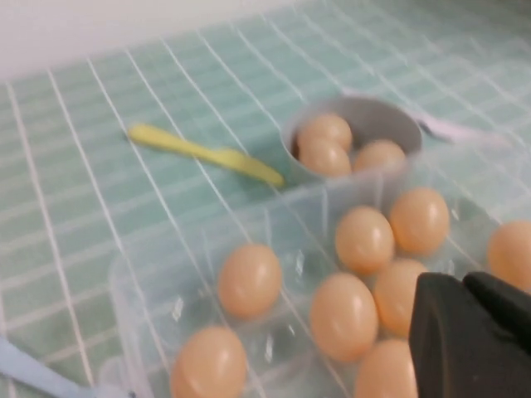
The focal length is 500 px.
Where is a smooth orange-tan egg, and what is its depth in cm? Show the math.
Location: (419, 219)
Edge pixels: (411, 190), (431, 253)
Size in pixels = √((431 - 411)² + (253 - 190)²) = 66 px
Real size ≈ 5.1 cm
Distance = focal length × real size / size in pixels = 500 × 5.1 / 66 = 38.6 cm
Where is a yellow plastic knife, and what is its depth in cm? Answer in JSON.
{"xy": [144, 134], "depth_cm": 55.0}
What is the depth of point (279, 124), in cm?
55.1
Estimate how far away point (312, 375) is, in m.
0.33
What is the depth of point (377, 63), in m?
0.64
